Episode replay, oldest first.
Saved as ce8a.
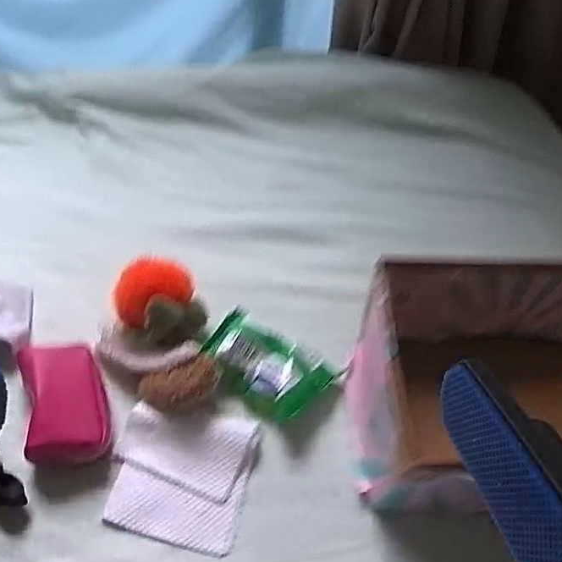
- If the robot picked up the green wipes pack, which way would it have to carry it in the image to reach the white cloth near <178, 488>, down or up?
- down
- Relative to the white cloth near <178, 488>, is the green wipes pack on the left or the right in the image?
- right
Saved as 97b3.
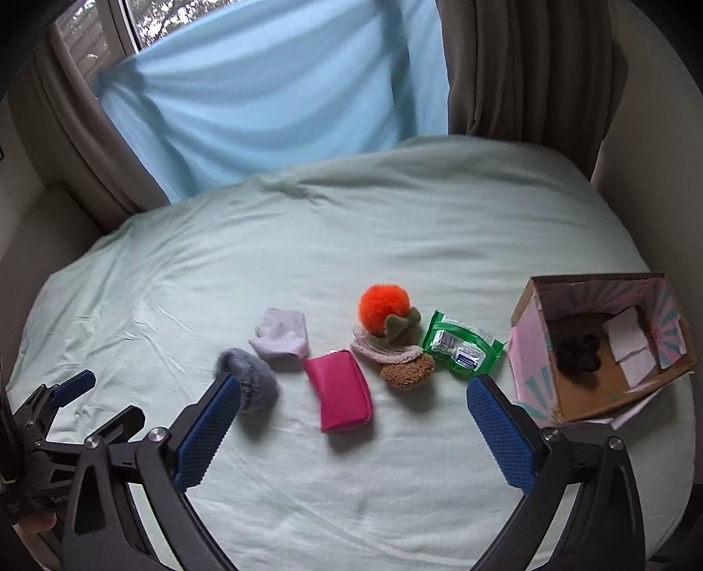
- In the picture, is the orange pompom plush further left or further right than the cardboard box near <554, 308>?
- left
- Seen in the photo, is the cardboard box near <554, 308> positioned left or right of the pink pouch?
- right
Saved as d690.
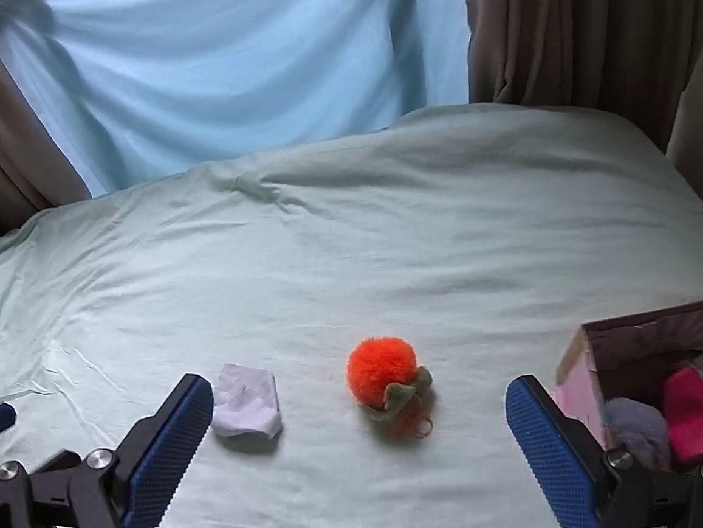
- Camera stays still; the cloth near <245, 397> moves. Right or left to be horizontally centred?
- right
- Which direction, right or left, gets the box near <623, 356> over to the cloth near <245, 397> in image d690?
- left
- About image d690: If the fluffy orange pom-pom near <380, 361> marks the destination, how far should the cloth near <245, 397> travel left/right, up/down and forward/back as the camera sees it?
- right: 147 mm / up: 57 mm / back: 52 mm
